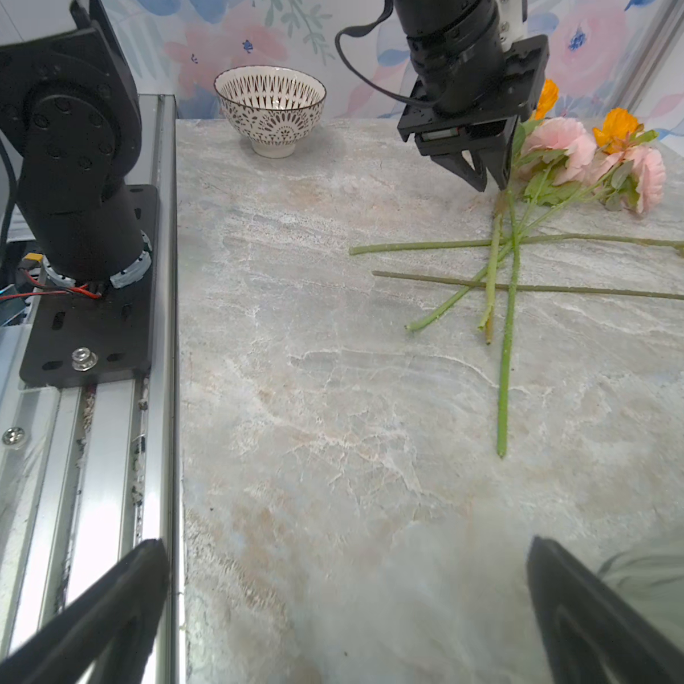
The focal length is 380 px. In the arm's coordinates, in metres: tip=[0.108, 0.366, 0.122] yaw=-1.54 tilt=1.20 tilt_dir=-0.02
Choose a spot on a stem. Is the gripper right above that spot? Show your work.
Stem: at (383, 274)
Where the gripper would land: (314, 627)
Offset right in the picture ≈ 0.043 m
Offset up in the picture ≈ 0.218 m
Picture right, in the arm's axes = (cos(yaw), sin(yaw)) = (cos(-1.54), sin(-1.54)) = (0.031, -1.000)
Picture up, in the arm's axes = (-sin(yaw), cos(yaw)) = (1.000, 0.031)
Move = offset right · picture right + offset up · picture up = 0.043 · (0.031, -1.000) + 0.218 · (1.000, 0.031) = (0.219, -0.036) m
New position = tip + move = (0.108, 0.366) + (0.219, -0.036) = (0.327, 0.330) m
Length of the move = √(0.219² + (-0.036)²) = 0.222 m
Lined up (within 0.02 m)? 0.222 ≥ 0.02, so no
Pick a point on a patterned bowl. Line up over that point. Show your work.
Patterned bowl: at (265, 117)
Where the gripper would land: (314, 627)
Offset right in the picture ≈ -0.069 m
Offset up in the picture ≈ 0.371 m
Picture right, in the arm's axes = (cos(yaw), sin(yaw)) = (cos(-1.54), sin(-1.54)) = (0.031, -1.000)
Picture up, in the arm's axes = (-sin(yaw), cos(yaw)) = (1.000, 0.031)
Move = offset right · picture right + offset up · picture up = -0.069 · (0.031, -1.000) + 0.371 · (1.000, 0.031) = (0.369, 0.081) m
New position = tip + move = (0.108, 0.366) + (0.369, 0.081) = (0.477, 0.447) m
Length of the move = √(0.369² + 0.081²) = 0.378 m
Lined up before moving (within 0.02 m)? 0.378 ≥ 0.02, so no
